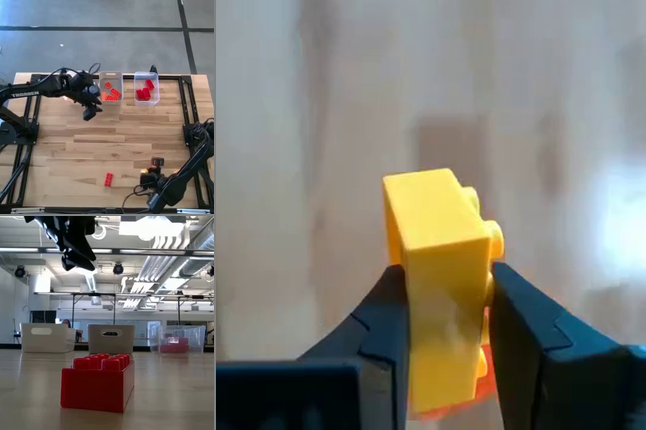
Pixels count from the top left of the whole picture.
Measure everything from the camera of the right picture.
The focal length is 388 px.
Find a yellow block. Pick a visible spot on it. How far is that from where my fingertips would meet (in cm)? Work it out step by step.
Where the fingertips would meet: at (444, 281), depth ≈ 10.9 cm
Yellow block: at (435, 258), depth ≈ 8.9 cm
Ahead = object depth - fingertip depth = 8.9 - 10.9 = -2.0 cm
Right of the fingertips ≈ -0.4 cm
Down from the fingertips ≈ -0.9 cm
Total distance = sqrt(ahead^2 + right^2 + down^2) = sqrt((-2.0)^2 + (-0.4)^2 + (-0.9)^2) = 2.2 cm
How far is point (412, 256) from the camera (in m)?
0.09
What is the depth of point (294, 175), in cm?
15.5
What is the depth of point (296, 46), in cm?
15.2
